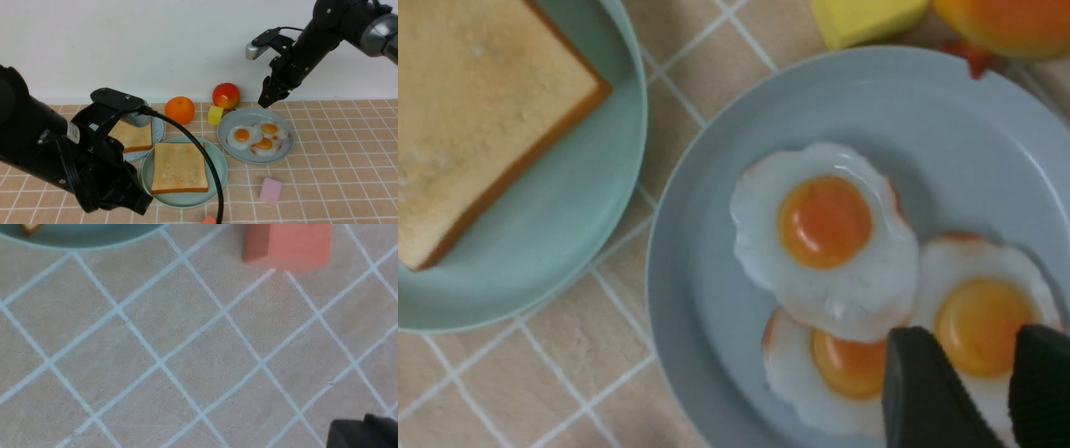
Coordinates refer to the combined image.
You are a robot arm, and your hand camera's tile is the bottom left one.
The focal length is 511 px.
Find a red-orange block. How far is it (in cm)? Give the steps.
Position in the image: (289, 231)
Edges: (247, 226), (331, 239)
Size in pixels = √((331 - 247)² + (239 - 226)²) = 85 px
Actual size ≈ 4.8 cm
Distance = focal length × actual size / size in pixels = 511 × 4.8 / 85 = 28.9 cm
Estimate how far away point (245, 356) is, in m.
0.31
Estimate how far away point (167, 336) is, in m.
0.30
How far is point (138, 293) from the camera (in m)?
0.30
